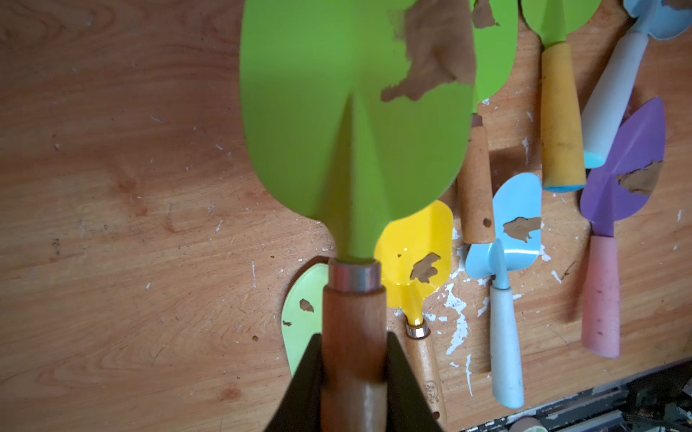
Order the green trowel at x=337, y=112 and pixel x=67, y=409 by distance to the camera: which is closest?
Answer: The green trowel at x=337, y=112, I think.
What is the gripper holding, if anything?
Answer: It is holding a green trowel by its brown handle.
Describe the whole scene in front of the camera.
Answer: Several colourful garden trowels, in green, yellow, blue and purple, lie on a worn wood-grain surface with pale scuffs. A green trowel is held up close to the camera by dark gripper fingers. Some dark clutter shows in the bottom right corner.
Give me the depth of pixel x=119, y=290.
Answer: It's 0.174 m away.
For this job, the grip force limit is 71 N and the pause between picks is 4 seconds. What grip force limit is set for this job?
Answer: 71 N
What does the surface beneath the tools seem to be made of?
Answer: It seems to be made of wood or a wood-look laminate.
